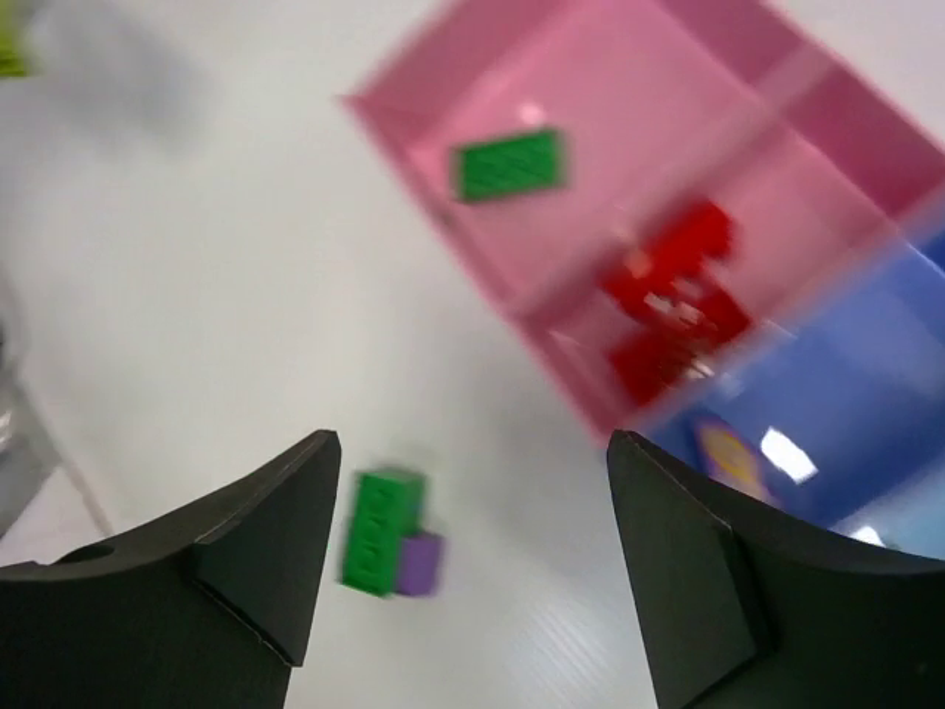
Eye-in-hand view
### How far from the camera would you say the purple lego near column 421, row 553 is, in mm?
~323 millimeters

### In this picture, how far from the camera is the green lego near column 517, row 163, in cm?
~32.5 centimeters

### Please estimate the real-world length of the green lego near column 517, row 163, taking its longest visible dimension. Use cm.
~6.3 centimeters

